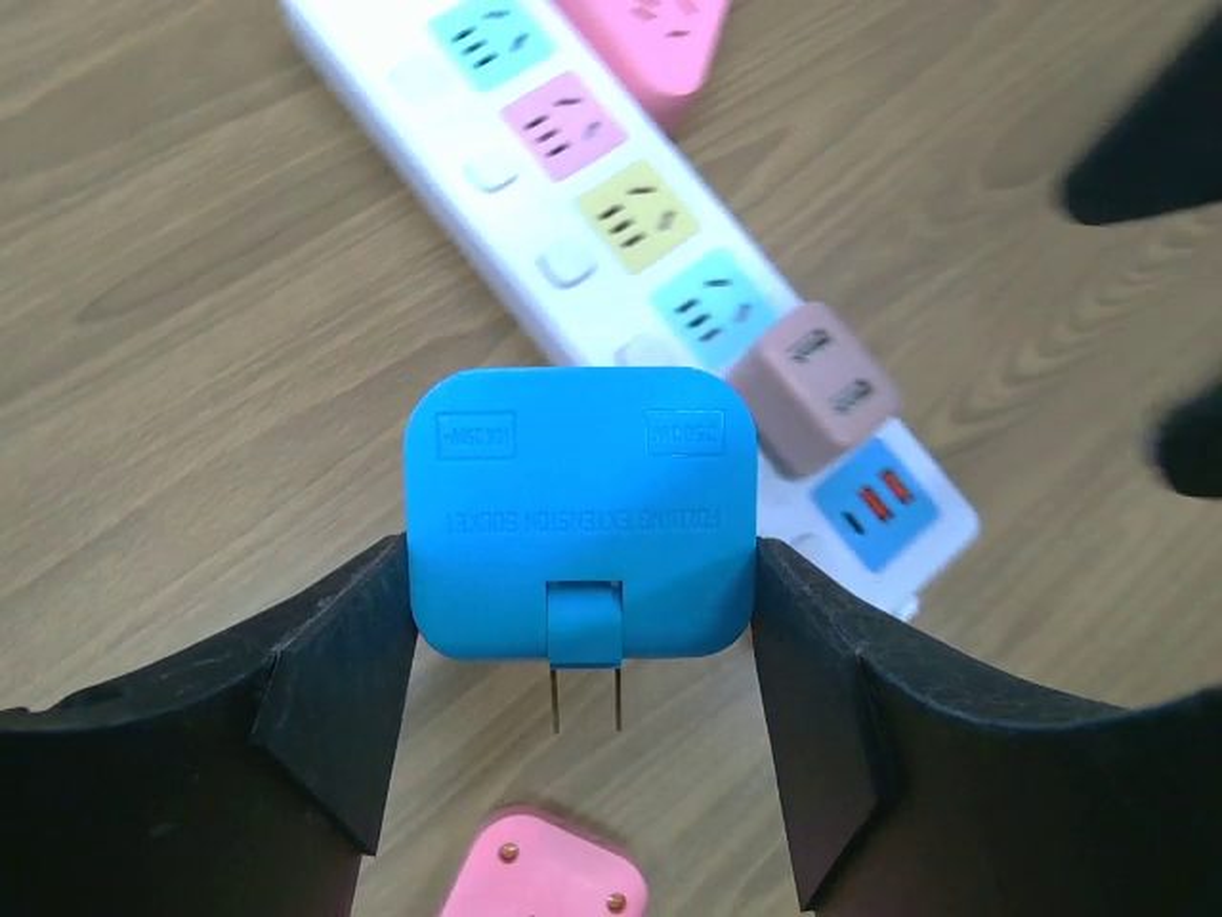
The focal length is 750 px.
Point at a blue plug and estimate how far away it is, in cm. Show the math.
Pixel: (583, 495)
Edges: (407, 525), (755, 525)
Apparent size = 755 − 407 = 348 px
Physical size ≈ 6.3 cm
Distance from the camera = focal length × physical size ÷ apparent size = 750 × 6.3 ÷ 348 = 13.6 cm
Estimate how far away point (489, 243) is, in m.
0.245
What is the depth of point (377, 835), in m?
0.117
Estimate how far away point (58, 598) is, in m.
0.231
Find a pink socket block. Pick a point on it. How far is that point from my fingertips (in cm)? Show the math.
Where the fingertips would meet: pixel (586, 551), depth ≈ 14.9 cm
Pink socket block: pixel (531, 868), depth ≈ 21.9 cm
Forward = object depth − fingertip depth = 21.9 − 14.9 = 7.0 cm
Right of the fingertips ≈ -1.9 cm
Down from the fingertips ≈ 10.1 cm
Straight-line distance = √(forward² + right² + down²) = √(7.0² + (-1.9)² + 10.1²) = 12.4 cm
